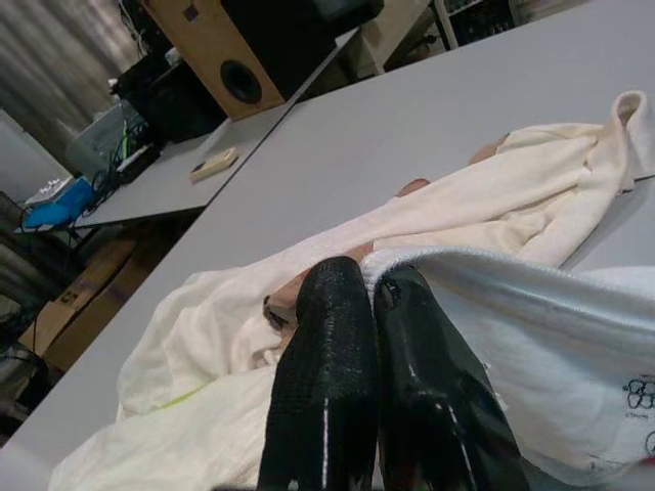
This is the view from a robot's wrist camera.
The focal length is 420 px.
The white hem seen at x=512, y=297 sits 10.4 cm from the camera.
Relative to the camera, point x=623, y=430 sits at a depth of 14.3 cm.
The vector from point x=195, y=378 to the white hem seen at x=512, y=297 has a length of 36.5 cm.
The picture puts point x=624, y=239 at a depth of 28.7 cm.
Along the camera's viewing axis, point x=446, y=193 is 37.3 cm out.
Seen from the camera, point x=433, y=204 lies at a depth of 37.5 cm.
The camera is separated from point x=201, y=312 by 44.1 cm.
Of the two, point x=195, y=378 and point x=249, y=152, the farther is point x=249, y=152.
